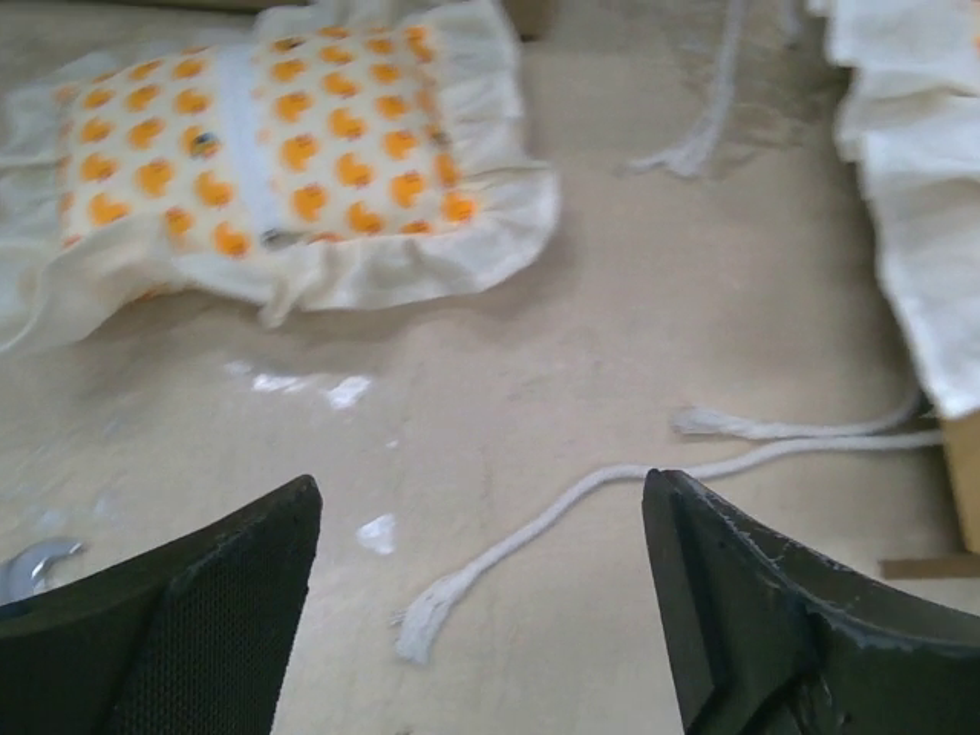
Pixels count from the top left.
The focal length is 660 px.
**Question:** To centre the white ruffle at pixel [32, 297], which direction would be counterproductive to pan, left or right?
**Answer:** right

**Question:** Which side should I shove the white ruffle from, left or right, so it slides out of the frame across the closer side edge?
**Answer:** right

